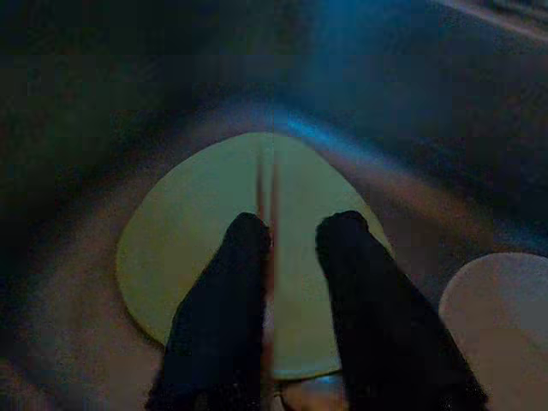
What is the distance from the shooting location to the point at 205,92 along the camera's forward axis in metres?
0.343

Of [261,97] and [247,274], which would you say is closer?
[247,274]

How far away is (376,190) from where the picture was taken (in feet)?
1.140

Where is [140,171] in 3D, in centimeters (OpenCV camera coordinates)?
(-11.7, -2.7, 30.7)

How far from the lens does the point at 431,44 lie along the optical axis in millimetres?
283

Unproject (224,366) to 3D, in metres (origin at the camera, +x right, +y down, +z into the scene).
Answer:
(-0.008, 0.027, 0.057)

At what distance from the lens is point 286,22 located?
31.4 centimetres

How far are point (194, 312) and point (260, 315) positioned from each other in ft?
0.042

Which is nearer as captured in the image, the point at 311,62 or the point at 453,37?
the point at 453,37

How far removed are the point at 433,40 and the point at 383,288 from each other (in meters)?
0.281

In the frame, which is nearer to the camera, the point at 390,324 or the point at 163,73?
the point at 390,324

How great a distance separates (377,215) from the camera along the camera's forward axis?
0.332m

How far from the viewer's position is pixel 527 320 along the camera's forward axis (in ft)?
0.889

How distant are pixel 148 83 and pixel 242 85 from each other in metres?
0.100

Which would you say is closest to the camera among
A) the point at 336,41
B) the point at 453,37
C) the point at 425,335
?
the point at 425,335

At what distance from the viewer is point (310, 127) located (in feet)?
1.208

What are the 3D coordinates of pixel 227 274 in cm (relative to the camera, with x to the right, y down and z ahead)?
(-1.0, 1.5, 7.3)

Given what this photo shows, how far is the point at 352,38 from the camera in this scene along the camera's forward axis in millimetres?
306

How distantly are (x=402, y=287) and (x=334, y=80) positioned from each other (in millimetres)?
301

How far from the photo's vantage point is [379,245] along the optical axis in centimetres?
8.3

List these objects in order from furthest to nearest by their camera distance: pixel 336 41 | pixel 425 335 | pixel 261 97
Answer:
pixel 261 97 → pixel 336 41 → pixel 425 335

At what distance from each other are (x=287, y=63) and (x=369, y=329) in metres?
0.318
